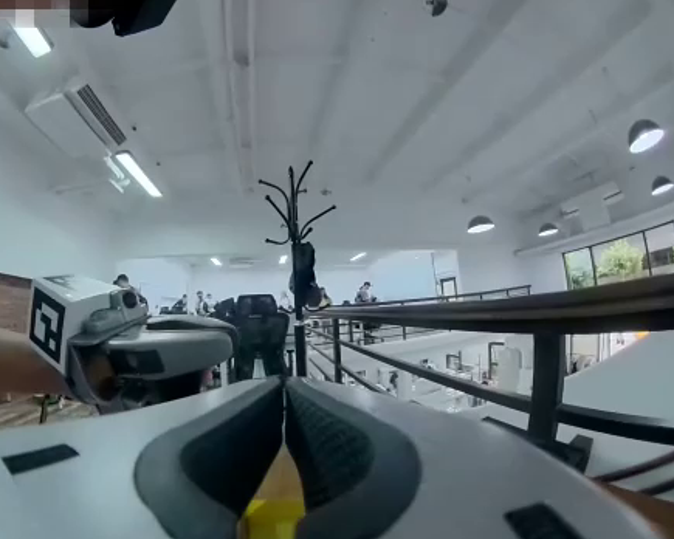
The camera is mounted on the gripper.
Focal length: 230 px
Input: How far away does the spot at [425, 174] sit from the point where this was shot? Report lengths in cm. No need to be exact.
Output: 512 centimeters.
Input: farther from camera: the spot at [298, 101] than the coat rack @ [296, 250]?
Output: Yep.
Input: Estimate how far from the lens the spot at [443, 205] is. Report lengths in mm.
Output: 5884 millimeters.
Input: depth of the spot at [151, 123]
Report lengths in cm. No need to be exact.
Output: 223 centimeters.
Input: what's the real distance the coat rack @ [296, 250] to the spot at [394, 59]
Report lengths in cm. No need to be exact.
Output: 298 centimeters.
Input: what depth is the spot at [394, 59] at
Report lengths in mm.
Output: 2352 millimeters.
